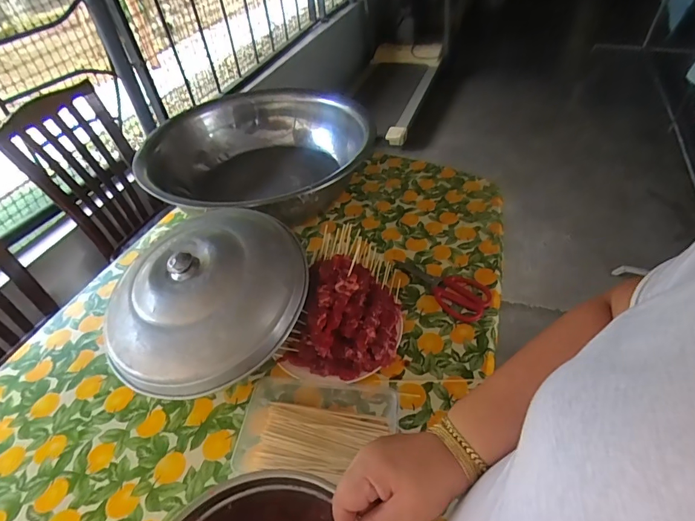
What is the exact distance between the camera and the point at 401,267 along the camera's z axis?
91.5 cm

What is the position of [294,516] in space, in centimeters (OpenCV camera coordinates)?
(-6.6, 31.5, 51.0)

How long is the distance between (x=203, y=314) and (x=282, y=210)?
0.33 meters

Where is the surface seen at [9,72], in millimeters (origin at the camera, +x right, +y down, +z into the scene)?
(-1054, -587, 1294)

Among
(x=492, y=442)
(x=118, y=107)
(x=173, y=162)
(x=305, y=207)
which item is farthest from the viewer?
(x=118, y=107)

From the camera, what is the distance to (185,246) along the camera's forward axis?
70.7 centimetres

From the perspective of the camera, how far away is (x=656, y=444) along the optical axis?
0.18 meters

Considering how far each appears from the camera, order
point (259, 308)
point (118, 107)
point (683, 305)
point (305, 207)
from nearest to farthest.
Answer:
point (683, 305) < point (259, 308) < point (305, 207) < point (118, 107)

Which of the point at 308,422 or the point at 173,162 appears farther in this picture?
the point at 173,162

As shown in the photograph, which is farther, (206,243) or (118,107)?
(118,107)

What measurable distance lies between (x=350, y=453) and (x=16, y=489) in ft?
1.69

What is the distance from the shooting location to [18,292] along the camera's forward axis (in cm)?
124.7

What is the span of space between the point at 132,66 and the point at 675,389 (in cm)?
195.2

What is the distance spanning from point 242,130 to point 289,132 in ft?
0.45

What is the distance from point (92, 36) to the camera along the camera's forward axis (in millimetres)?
1500

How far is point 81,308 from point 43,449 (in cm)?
31.5

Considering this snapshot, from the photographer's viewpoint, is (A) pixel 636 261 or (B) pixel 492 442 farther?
(A) pixel 636 261

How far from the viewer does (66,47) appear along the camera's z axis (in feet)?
4.72

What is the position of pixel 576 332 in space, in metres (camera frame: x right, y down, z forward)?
(0.227, 0.072, 0.411)

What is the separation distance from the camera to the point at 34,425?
708mm

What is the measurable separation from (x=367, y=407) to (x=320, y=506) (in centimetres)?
20.2

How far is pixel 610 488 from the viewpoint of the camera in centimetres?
18.7

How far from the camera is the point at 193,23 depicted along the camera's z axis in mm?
2065
